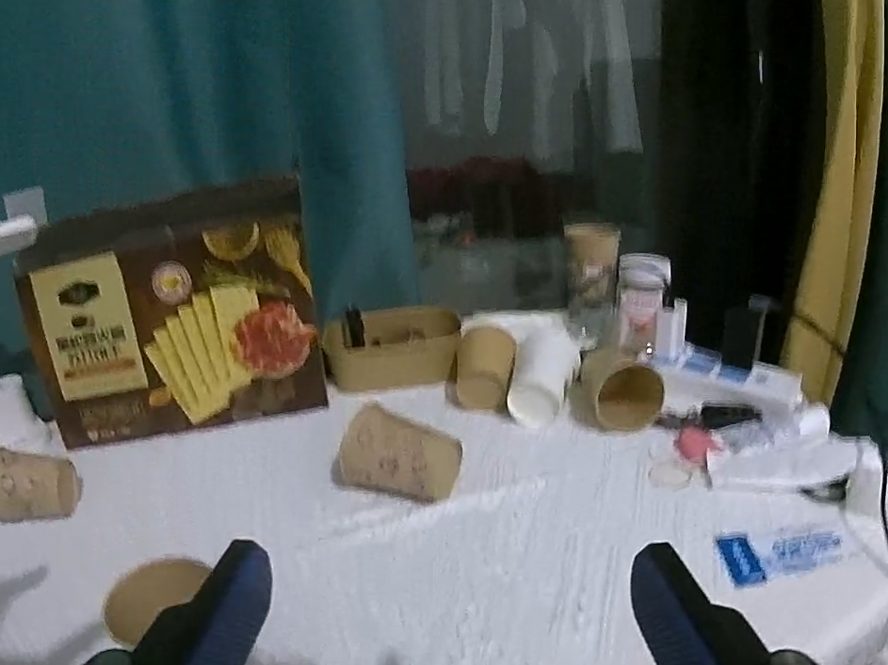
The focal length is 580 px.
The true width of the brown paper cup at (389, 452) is 6.2 centimeters.
